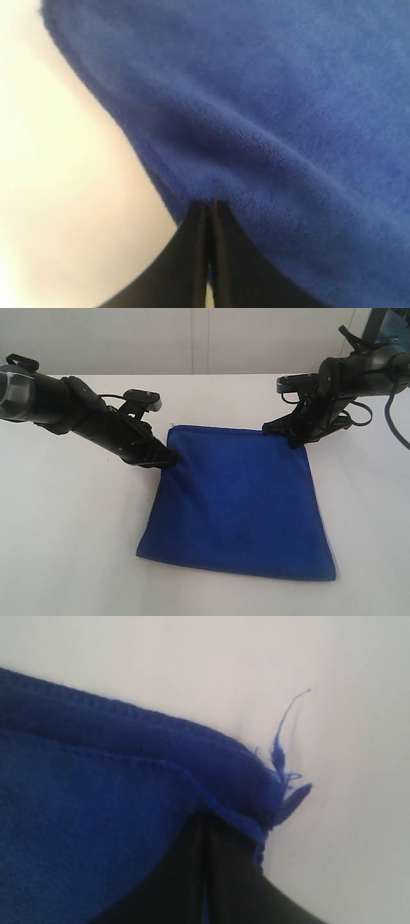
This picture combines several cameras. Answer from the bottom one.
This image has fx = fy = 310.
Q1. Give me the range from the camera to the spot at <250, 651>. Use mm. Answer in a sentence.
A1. The z-distance from the camera to the spot at <250, 651> is 130 mm.

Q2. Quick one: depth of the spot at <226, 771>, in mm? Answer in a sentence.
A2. From the viewpoint of this photo, the spot at <226, 771> is 123 mm away.

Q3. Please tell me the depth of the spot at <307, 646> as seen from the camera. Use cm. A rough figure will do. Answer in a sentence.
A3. The depth of the spot at <307, 646> is 13 cm.

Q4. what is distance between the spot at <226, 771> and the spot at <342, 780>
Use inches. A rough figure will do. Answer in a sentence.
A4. A string stretched from the spot at <226, 771> to the spot at <342, 780> would measure 2 in.

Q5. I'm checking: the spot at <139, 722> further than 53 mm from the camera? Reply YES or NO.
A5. YES

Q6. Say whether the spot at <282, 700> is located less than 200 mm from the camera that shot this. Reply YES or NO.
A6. YES

